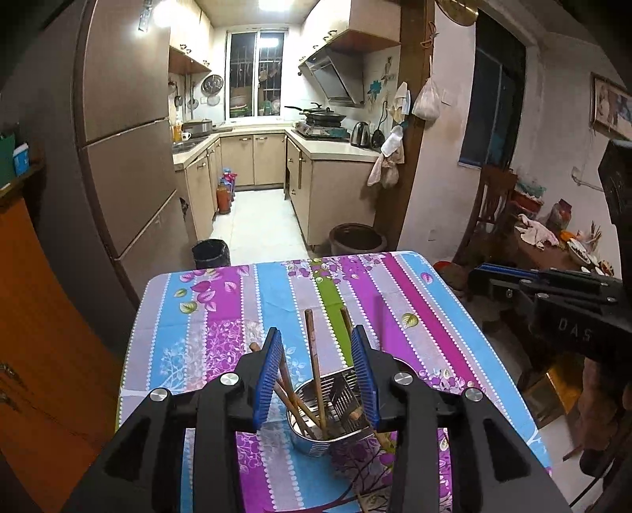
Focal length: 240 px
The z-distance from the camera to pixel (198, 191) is 1.63 m.
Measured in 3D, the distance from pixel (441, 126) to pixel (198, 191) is 1.73 m.
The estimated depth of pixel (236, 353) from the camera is 0.41 m.
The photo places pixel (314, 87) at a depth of 2.48 m.
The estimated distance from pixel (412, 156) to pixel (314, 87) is 2.15 m.
